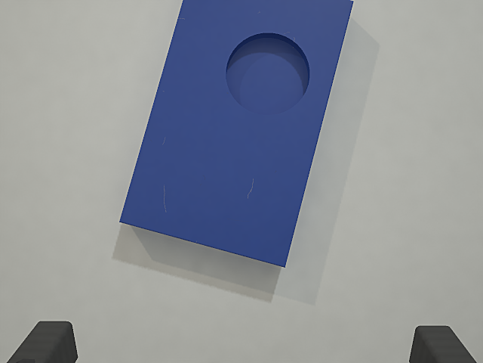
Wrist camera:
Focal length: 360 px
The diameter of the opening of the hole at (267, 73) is 3.6 cm.
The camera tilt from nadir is 4 degrees.
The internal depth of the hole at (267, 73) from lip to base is 0.5 cm.
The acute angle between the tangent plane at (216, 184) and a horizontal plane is 0 degrees.
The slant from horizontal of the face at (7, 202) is 0 degrees.
